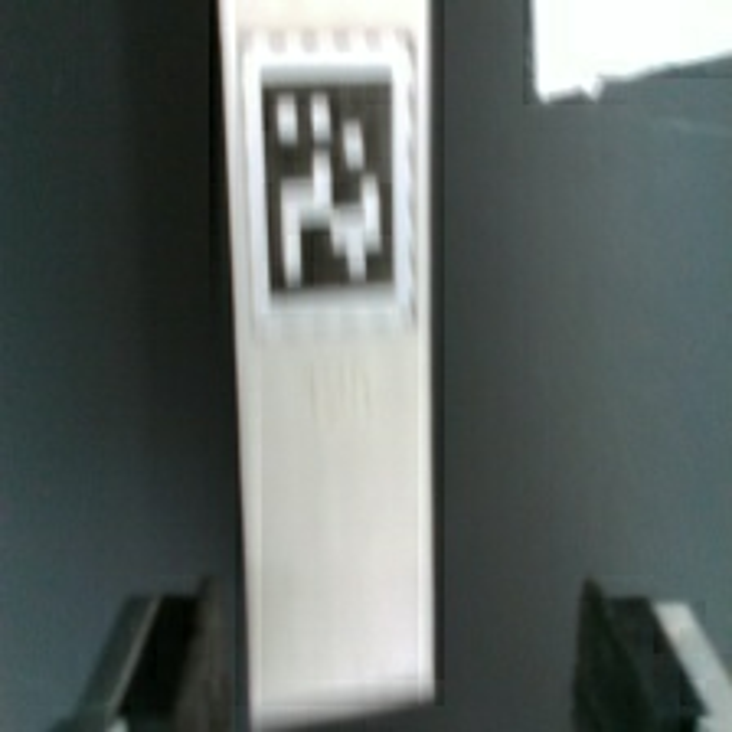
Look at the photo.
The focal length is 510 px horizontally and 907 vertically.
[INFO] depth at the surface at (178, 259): 10.5 centimeters
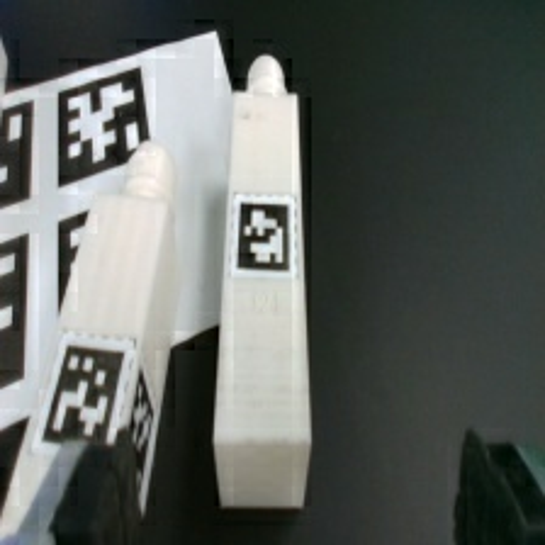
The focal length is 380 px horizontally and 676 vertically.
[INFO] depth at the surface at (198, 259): 18.3 centimeters
